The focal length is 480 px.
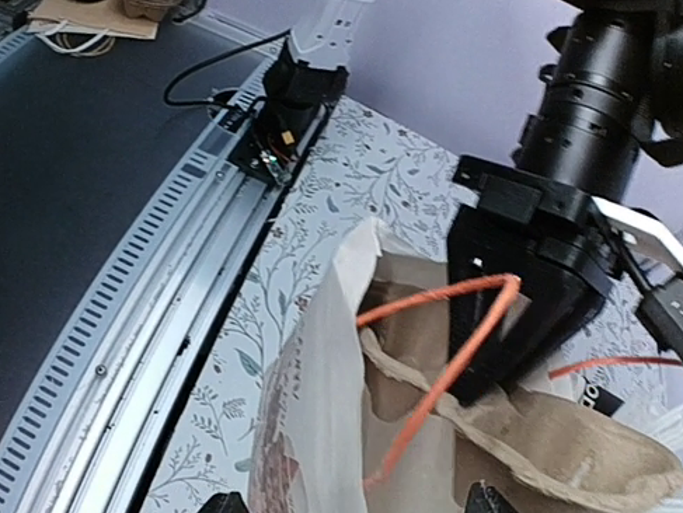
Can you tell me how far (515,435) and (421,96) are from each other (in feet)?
2.215

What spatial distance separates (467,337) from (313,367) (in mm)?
76

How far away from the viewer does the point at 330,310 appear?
23.0 cm

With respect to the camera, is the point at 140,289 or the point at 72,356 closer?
the point at 72,356

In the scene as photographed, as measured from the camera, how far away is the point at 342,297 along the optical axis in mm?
223

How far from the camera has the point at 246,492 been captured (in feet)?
1.267

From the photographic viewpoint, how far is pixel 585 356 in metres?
0.646

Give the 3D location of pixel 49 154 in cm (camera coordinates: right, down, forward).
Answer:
(-34.4, -12.2, 48.5)

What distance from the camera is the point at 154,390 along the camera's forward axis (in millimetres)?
405

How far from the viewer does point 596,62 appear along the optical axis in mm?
186

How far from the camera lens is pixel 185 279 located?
47.7cm

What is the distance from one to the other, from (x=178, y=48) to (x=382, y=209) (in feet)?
1.325

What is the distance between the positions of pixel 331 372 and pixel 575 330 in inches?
4.61

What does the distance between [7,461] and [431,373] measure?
36.1 cm

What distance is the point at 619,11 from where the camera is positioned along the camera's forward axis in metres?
0.182

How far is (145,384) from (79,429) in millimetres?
76

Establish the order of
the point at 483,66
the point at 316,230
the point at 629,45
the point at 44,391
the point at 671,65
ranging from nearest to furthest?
the point at 671,65 < the point at 629,45 < the point at 44,391 < the point at 316,230 < the point at 483,66

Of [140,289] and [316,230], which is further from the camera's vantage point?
[316,230]

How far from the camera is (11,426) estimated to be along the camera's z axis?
0.332 metres

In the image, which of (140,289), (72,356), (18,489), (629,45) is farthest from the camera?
(140,289)

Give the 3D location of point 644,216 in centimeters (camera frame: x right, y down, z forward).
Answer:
(12.1, -1.7, 16.4)

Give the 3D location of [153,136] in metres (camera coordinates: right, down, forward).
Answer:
(-0.236, -0.151, 0.558)

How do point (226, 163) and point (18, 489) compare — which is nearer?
point (18, 489)
